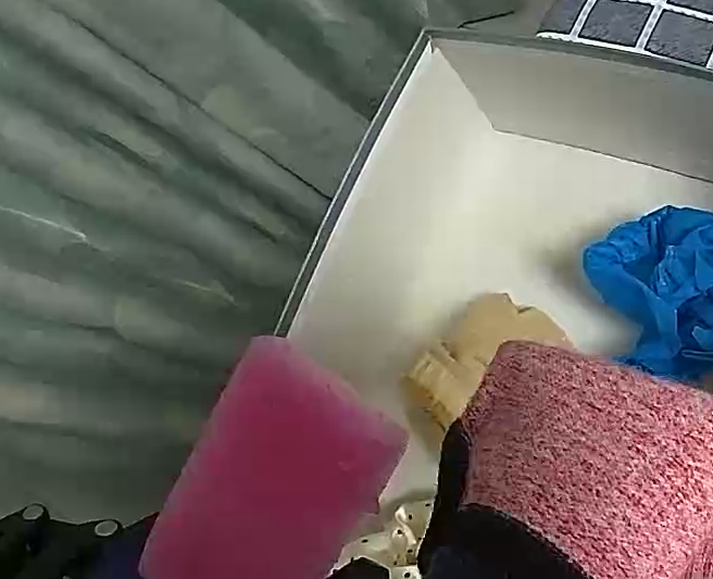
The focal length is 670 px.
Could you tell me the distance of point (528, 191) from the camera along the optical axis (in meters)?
0.35

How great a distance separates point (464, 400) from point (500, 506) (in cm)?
20.7

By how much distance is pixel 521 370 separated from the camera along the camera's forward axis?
109 millimetres

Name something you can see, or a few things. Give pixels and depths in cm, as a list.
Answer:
- knitted sock (613, 485): 8.5 cm

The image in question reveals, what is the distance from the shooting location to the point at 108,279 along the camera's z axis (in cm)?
81.3

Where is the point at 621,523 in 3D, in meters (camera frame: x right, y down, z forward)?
(0.036, 0.032, 0.082)

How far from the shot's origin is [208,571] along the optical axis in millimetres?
149

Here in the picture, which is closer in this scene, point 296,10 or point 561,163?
point 561,163

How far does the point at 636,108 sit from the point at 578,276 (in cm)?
9.1

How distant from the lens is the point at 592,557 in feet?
0.26

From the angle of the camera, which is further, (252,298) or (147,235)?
(252,298)

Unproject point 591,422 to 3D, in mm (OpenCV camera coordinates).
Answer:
(35, 19, 93)

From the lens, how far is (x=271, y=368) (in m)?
0.15

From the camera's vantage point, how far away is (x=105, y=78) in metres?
0.67

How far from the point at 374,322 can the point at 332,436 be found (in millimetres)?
195

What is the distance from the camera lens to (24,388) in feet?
2.44

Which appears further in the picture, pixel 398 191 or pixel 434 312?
pixel 434 312

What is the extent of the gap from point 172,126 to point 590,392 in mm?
736
